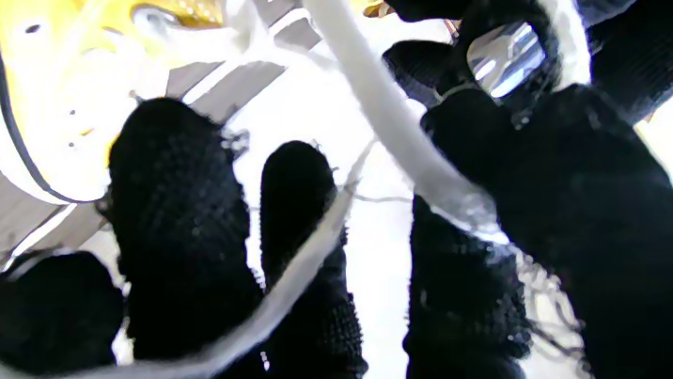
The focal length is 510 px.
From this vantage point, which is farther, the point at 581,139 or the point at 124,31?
the point at 124,31

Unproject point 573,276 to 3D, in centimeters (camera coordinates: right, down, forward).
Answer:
(3.0, 1.1, 6.9)

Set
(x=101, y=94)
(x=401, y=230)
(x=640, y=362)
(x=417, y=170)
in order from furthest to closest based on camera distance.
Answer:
(x=401, y=230) > (x=101, y=94) > (x=417, y=170) > (x=640, y=362)

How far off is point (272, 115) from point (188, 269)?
0.48 metres

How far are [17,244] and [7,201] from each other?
0.270 feet

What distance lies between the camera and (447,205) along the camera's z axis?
0.317ft

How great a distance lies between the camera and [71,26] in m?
0.12

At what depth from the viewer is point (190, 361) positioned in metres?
0.09

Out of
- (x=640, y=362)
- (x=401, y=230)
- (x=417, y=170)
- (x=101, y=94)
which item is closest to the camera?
(x=640, y=362)

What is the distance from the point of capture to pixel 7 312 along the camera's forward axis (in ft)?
0.24

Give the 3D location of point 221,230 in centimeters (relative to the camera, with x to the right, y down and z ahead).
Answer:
(-2.0, 0.7, 8.6)

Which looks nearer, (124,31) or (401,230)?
(124,31)

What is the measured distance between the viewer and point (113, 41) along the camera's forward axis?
0.13 m

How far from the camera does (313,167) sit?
0.12 m

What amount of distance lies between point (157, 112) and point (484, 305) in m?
0.08

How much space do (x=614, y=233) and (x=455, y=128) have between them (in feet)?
0.12

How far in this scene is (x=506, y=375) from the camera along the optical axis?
0.11 m

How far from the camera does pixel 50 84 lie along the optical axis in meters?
0.14

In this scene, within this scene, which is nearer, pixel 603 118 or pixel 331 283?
pixel 603 118

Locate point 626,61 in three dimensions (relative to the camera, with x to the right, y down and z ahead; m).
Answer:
(0.075, -0.033, 0.143)

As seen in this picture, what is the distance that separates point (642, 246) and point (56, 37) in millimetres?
130

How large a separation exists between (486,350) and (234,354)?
0.179 feet

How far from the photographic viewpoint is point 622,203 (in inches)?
2.68
